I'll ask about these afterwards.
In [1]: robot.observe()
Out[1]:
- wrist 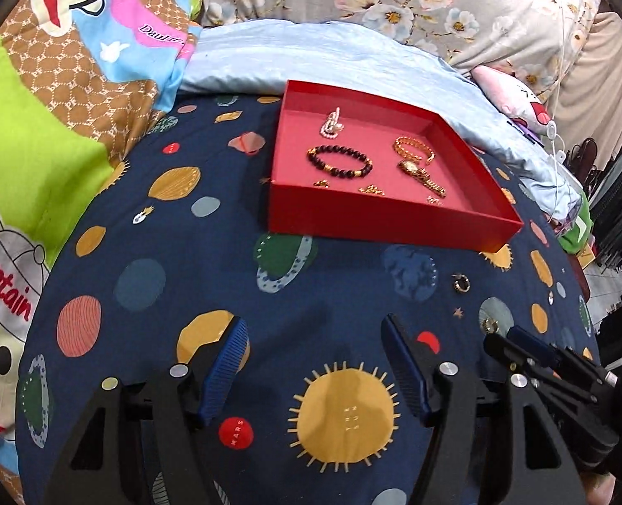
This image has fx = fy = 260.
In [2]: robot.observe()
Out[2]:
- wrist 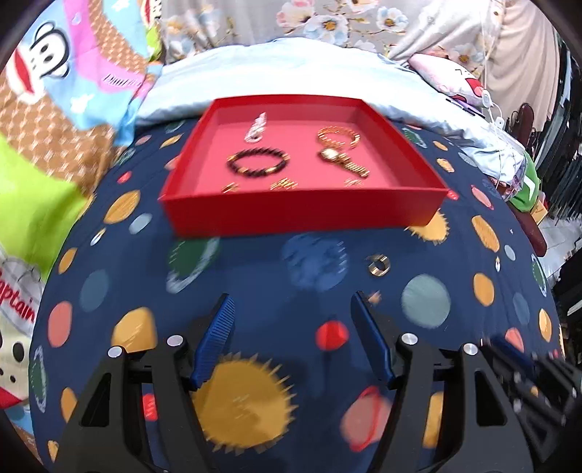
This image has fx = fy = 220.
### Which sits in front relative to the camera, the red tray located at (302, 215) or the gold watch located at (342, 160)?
That would be the red tray.

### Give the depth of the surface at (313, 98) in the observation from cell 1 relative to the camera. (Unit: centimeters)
31.4 centimeters, roughly.

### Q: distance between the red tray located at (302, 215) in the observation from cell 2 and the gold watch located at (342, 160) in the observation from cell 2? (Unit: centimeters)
They're about 12.1 centimeters apart.

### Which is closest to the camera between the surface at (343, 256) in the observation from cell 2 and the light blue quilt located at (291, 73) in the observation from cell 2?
That would be the surface at (343, 256) in the observation from cell 2.

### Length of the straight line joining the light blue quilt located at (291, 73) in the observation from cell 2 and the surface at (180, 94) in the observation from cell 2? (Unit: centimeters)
About 27.1 centimeters apart.

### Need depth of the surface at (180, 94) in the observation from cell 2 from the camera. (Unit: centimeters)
Roughly 34.0 centimeters from the viewpoint.

